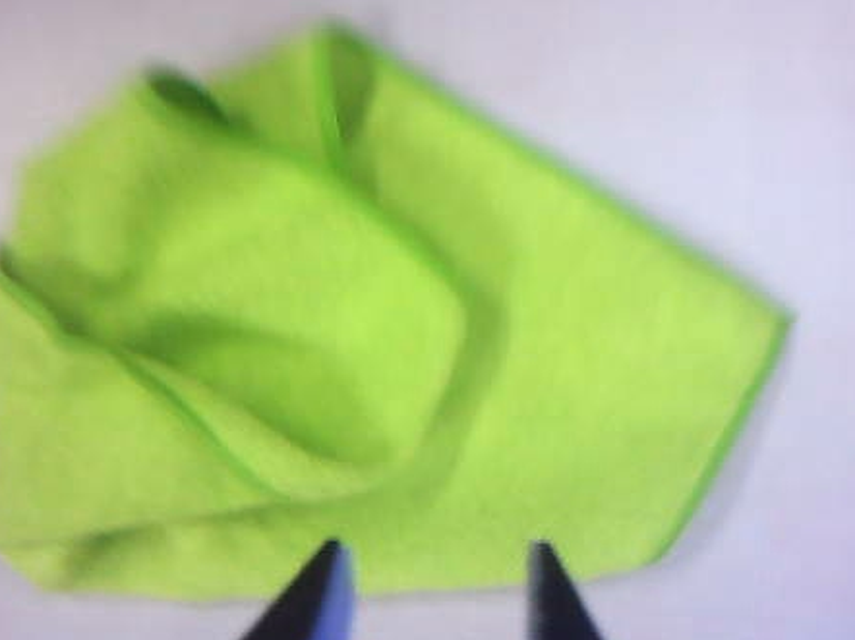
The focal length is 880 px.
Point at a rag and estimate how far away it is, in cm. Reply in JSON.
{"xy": [354, 337], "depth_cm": 26.0}
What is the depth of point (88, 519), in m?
0.242
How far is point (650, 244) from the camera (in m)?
0.279
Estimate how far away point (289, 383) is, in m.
0.257
